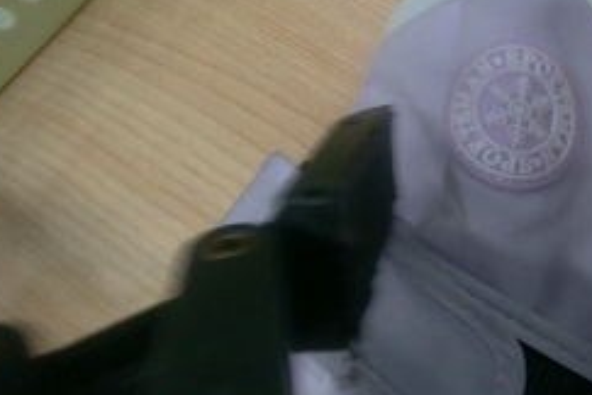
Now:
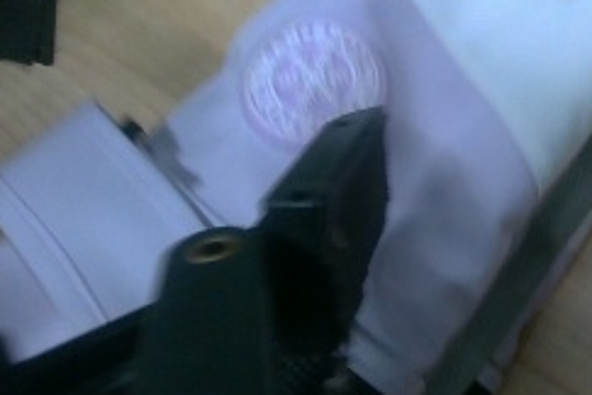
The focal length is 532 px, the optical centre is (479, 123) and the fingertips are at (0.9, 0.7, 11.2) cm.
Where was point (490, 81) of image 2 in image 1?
out of view
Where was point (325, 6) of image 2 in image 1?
[502, 25]
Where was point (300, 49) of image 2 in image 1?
[499, 83]
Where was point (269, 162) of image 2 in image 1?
[501, 208]
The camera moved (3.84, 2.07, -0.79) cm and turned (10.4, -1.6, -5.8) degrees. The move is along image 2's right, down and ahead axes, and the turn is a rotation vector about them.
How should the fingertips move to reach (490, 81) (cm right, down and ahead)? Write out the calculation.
Same point in image 1: out of view, so can't triangulate
Estimated depth ≈ 10.0 cm
Right of the camera = (x - centre x) × depth / focal length = (490 - 479) × 10.0 / 532 = 0.2 cm
Down from the camera = (y - centre y) × depth / focal length = (81 - 123) × 10.0 / 532 = -0.8 cm
Offset = (right, down, depth) - fingertips = (0.2, -0.8, 10.0) - (0.9, 0.7, 11.2) = (-0.7, -1.5, -1.2) cm
Between the fingers? maybe
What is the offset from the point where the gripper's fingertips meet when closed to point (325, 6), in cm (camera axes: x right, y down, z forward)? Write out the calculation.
Same point in image 1: (502, 25)
Lens distortion: small
Without the rotation = (502, 25) rotated by (-10.4, 1.6, 5.8) degrees = (521, 126)
Parallax in x = 521 - 325 = 196 px
Pixels from centre = 521 - 479 = 42 px
Depth = (focal length × move right - pixels from centre × move ahead) / parallax = (532 × 3.84 - 42 × (-0.79)) / 196 = (2042.88 - (-33.18)) / 196 = 2076.06 / 196 = 10.6 cm
Right of the camera = (x - centre x) × depth / focal length = (325 - 479) × 10.6 / 532 = -3.1 cm
Down from the camera = (y - centre y) × depth / focal length = (6 - 123) × 10.6 / 532 = -2.3 cm
Offset = (right, down, depth) - fingertips = (-3.1, -2.3, 10.6) - (0.9, 0.7, 11.2) = (-4.0, -3.0, -0.6) cm
Between the fingers? no
